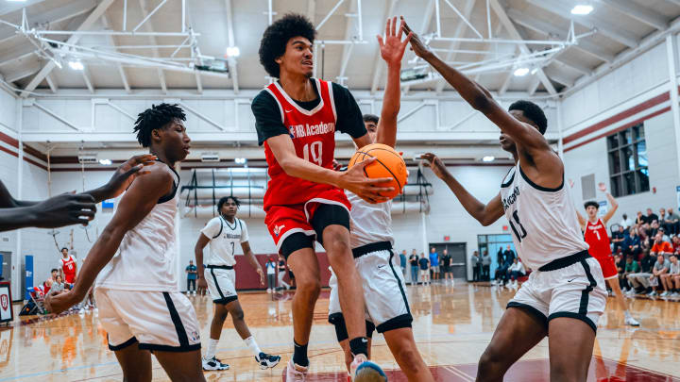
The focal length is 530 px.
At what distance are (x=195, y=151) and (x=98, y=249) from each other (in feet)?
69.2

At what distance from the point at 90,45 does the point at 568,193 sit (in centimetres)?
2041

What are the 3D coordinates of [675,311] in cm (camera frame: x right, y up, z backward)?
(684, -246, -1072)

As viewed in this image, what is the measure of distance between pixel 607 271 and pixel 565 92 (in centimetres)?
1679

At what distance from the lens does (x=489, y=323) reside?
9414mm

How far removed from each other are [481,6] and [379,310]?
19.7 metres

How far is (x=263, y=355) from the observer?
6.13m

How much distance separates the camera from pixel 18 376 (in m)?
5.97

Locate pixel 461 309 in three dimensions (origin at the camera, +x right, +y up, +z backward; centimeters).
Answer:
(282, -277, -1223)

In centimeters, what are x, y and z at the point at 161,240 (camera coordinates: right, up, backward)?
(-110, -30, -324)

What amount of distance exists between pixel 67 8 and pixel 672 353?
19752mm

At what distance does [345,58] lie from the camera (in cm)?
2077

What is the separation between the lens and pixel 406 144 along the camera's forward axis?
24.6 metres

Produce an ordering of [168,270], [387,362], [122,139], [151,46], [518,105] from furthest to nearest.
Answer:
[122,139] → [151,46] → [387,362] → [518,105] → [168,270]

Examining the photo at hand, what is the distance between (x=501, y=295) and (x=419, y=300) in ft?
9.98

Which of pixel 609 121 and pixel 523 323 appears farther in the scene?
pixel 609 121

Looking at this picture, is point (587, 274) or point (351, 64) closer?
point (587, 274)

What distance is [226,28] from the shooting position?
20.3 m

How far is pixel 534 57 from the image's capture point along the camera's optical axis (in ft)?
67.1

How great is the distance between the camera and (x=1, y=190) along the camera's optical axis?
2.42 m

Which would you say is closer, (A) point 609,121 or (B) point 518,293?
(B) point 518,293

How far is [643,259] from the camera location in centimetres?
1549

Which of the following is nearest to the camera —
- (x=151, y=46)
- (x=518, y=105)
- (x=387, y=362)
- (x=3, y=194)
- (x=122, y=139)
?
(x=3, y=194)
